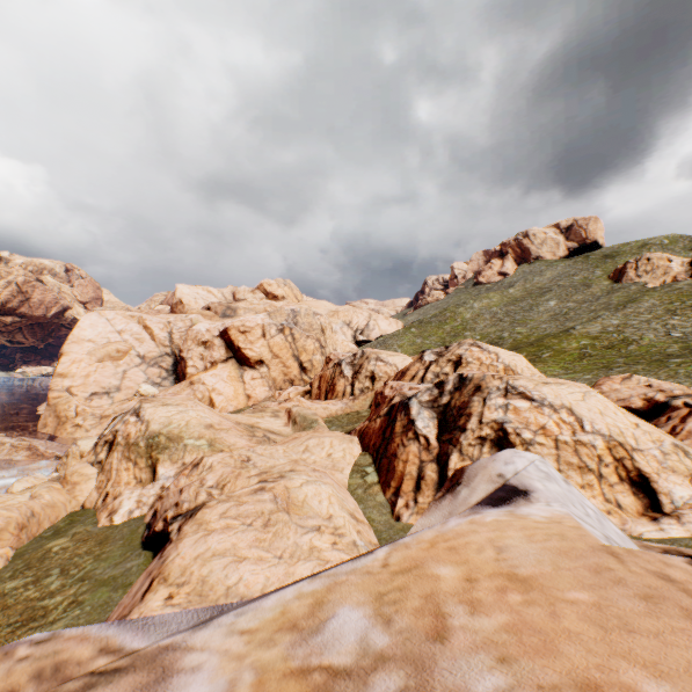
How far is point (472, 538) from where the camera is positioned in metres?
3.92

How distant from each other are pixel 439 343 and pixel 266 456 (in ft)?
190

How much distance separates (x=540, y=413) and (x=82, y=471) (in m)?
29.3

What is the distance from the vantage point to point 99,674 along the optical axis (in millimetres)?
2865

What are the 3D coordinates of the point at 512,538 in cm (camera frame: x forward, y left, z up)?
(378, -172, -199)

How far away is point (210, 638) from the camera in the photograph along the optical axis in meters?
3.06

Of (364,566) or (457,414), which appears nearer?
(364,566)

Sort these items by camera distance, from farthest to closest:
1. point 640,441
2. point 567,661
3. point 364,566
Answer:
point 640,441 → point 364,566 → point 567,661

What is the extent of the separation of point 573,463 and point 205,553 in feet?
46.6

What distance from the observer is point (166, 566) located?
11660mm

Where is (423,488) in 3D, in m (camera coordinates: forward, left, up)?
(17.30, -3.65, -6.75)

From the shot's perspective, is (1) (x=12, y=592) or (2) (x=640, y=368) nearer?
(1) (x=12, y=592)

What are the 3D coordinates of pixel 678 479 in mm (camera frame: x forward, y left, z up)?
(14036, -12645, -5102)

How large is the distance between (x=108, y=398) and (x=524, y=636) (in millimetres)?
71989

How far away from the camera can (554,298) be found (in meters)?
78.2

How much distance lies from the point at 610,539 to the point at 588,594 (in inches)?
96.0

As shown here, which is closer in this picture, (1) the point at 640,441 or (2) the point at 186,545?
(2) the point at 186,545

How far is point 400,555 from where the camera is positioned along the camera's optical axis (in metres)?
3.82

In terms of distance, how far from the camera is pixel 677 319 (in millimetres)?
48784

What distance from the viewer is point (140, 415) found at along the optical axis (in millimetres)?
27222

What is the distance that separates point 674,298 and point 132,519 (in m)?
73.2

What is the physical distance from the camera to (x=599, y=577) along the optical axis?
2.94 meters

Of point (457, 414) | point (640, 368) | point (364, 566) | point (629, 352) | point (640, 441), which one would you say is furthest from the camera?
point (629, 352)
